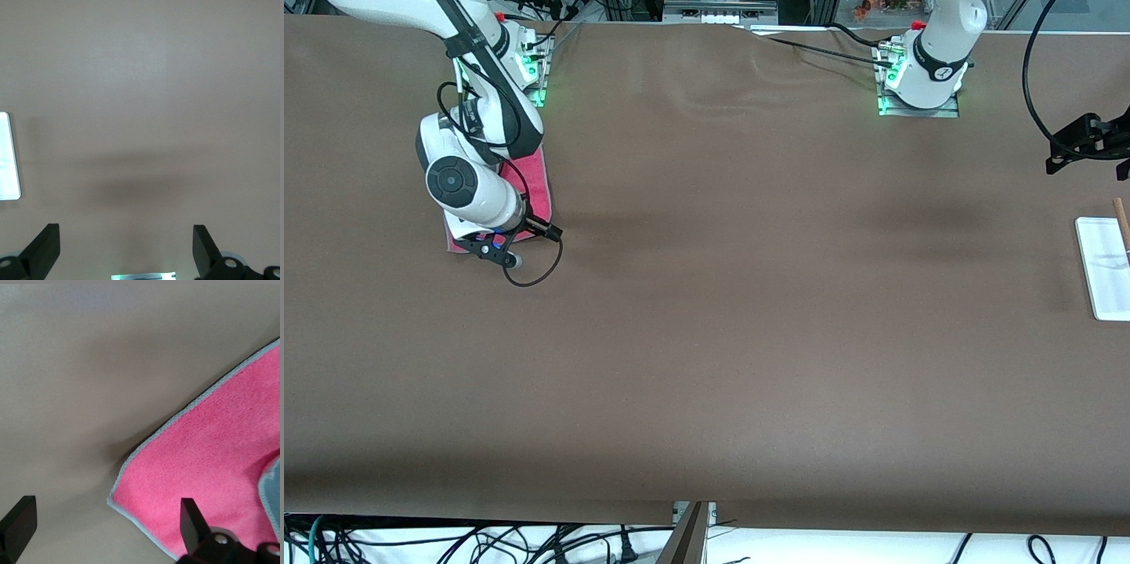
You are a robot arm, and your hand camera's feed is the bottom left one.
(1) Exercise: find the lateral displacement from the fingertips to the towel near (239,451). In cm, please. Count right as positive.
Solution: 11.7
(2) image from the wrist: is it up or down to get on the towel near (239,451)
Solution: up
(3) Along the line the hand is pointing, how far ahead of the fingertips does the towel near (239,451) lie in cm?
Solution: 6.6
